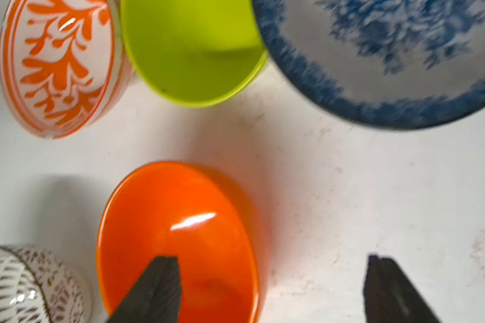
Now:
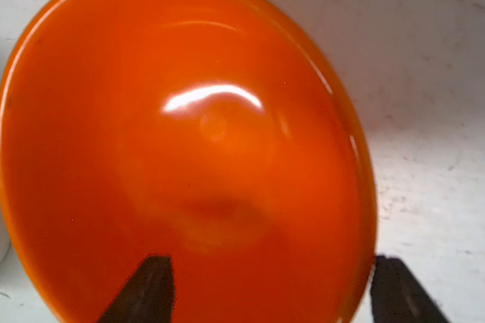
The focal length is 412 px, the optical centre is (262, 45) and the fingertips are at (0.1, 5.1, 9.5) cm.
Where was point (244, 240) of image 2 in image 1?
[220, 304]
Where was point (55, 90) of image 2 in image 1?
[128, 217]
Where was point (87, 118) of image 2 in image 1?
[141, 230]
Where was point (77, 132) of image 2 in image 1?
[135, 238]
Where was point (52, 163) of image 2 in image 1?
[123, 255]
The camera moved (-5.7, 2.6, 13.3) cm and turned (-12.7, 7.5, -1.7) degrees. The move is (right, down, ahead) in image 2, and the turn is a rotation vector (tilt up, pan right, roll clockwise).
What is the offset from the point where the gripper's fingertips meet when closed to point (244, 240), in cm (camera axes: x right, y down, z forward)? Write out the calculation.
Match in image 1: (220, 304)
Lens distortion: small
Corrected for the turn = (220, 304) rotated by (12.7, -7.5, 1.7) degrees = (166, 193)
Parallax in x = 166 - 244 = -78 px
Pixels from centre = 166 - 262 = -96 px
Depth = (focal length × move right - pixels from centre × move ahead) / parallax = (412 × (-5.7) - (-96) × 13.3) / (-78) = (-2348.4 - (-1276.8)) / (-78) = -1071.6 / (-78) = 13.7 cm
Right of the camera ≈ -0.6 cm
Down from the camera ≈ 6.1 cm
Offset = (right, down, depth) - fingertips = (-0.6, 6.1, 13.7) - (0.1, 5.1, 9.5) = (-0.7, 1.0, 4.2) cm
Between the fingers? no
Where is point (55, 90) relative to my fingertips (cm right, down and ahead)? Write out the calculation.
Match in image 1: (128, 217)
Lens distortion: small, but non-square pixels can throw off triangulation
Depth by eye ≈ 12.3 cm
Right of the camera = (x - centre x) × depth / focal length = (55 - 262) × 12.3 / 412 = -6.2 cm
Down from the camera = (y - centre y) × depth / focal length = (90 - 45) × 12.3 / 412 = 1.3 cm
Offset = (right, down, depth) - fingertips = (-6.2, 1.3, 12.3) - (0.1, 5.1, 9.5) = (-6.3, -3.8, 2.8) cm
Between the fingers? no
